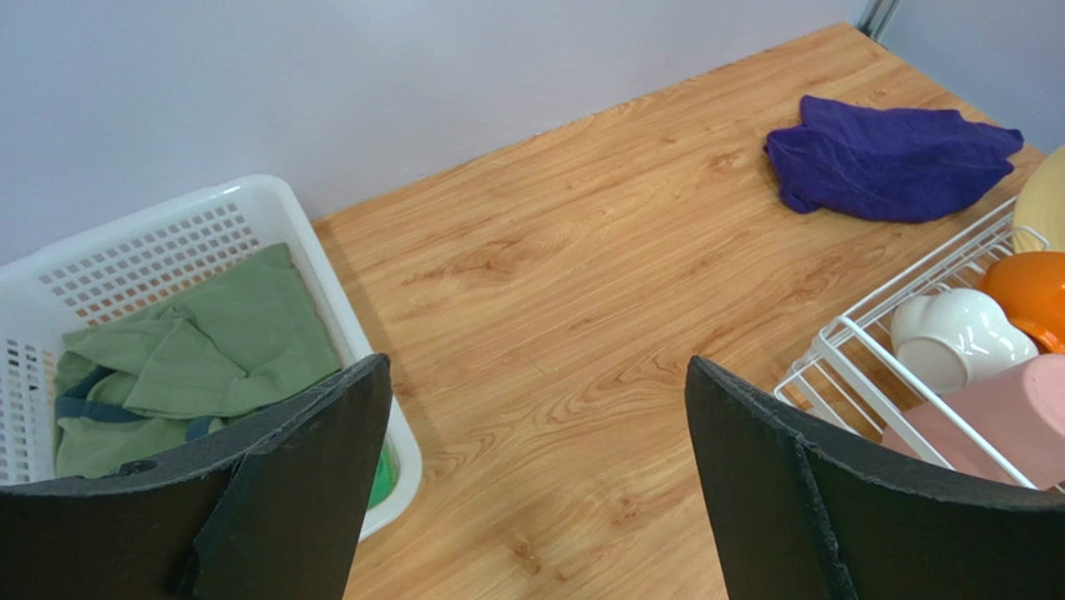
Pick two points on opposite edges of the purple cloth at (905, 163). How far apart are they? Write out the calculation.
True size: about 26.3 cm
Endpoints: (765, 150), (1006, 174)
Size in the image = sqrt((1006 - 765)^2 + (174 - 150)^2) = 242 px
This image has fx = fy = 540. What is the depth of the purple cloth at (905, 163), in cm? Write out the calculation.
Distance from the camera = focal length * true size / size in the image = 540 * 26.3 / 242 = 58.7 cm
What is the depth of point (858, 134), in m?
0.67
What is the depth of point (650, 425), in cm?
47.6
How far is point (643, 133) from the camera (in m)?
0.68
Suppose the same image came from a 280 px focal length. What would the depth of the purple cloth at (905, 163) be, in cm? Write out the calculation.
Distance from the camera = focal length * true size / size in the image = 280 * 26.3 / 242 = 30.4 cm
